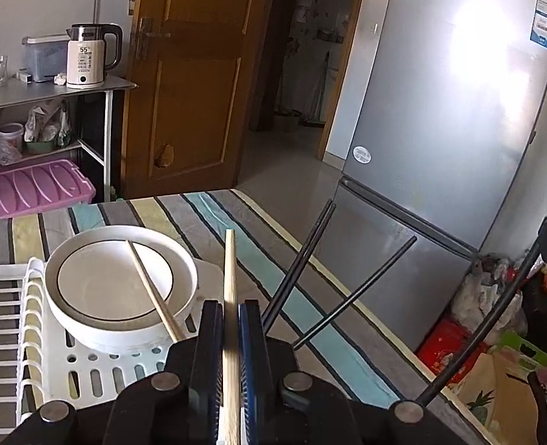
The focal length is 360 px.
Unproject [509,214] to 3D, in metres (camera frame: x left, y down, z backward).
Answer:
(-0.974, -0.031, -1.244)

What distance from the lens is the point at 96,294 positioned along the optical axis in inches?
13.03

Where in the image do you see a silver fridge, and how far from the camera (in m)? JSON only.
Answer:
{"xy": [448, 113], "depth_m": 0.835}

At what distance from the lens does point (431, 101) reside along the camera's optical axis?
33.63 inches

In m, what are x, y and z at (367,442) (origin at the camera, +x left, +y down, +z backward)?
(-0.022, 0.049, -0.068)

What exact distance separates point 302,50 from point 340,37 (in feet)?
1.537

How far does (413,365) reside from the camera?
413 millimetres

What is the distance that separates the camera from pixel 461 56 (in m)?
0.759

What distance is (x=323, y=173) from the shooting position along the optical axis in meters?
2.922

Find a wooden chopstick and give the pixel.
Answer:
(229, 276)

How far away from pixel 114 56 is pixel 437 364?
5.472 feet

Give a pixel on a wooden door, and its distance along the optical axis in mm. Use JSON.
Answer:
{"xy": [202, 42], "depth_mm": 1503}

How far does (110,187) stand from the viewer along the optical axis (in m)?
1.459

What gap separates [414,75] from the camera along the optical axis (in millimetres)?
862

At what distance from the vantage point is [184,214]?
58.9 cm

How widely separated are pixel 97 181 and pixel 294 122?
8.455ft

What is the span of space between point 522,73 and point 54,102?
1.592 metres

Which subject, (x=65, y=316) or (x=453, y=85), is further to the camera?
(x=453, y=85)

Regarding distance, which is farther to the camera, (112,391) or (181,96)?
(181,96)

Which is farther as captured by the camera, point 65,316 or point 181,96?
point 181,96
